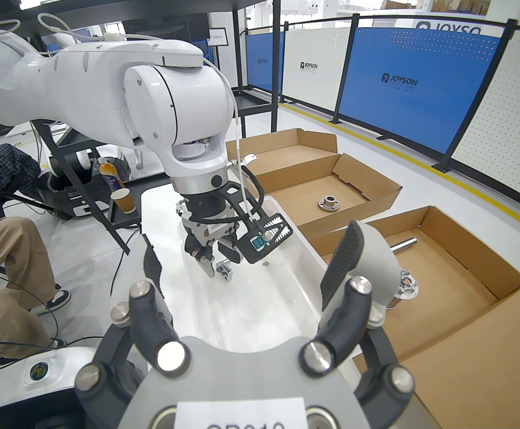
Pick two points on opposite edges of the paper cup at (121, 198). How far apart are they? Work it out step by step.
True size ≈ 11.7 cm
Endpoints: (118, 189), (127, 213)
Size in pixels = √((127 - 118)² + (213 - 189)²) = 26 px
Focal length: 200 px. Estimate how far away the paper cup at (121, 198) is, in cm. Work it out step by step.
Depth = focal length × true size / size in pixels = 200 × 11.7 / 26 = 90.0 cm
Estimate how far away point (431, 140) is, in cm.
157.0
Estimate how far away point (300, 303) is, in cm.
32.3
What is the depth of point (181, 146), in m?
0.23
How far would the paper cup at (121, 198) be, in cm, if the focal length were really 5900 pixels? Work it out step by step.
Depth = focal length × true size / size in pixels = 5900 × 11.7 / 26 = 2655.0 cm
